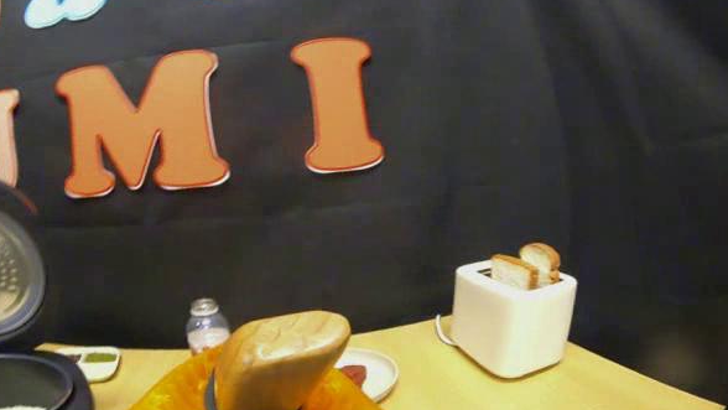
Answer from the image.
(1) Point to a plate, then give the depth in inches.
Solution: column 377, row 368, 23.3 inches
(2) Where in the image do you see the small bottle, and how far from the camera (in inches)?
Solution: column 206, row 323, 19.5 inches
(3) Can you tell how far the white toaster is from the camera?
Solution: 19.9 inches.
